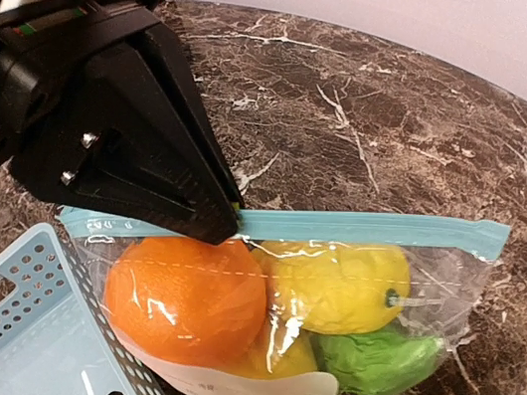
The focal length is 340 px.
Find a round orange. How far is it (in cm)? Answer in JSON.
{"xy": [187, 297], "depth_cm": 12.3}
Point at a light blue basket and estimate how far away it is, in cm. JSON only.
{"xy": [13, 382], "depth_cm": 26.2}
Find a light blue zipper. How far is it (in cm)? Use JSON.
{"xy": [483, 238], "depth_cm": 10.2}
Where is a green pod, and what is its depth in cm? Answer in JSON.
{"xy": [375, 365], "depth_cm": 12.2}
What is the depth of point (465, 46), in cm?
35.5
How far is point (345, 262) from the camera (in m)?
0.123
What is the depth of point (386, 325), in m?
0.123
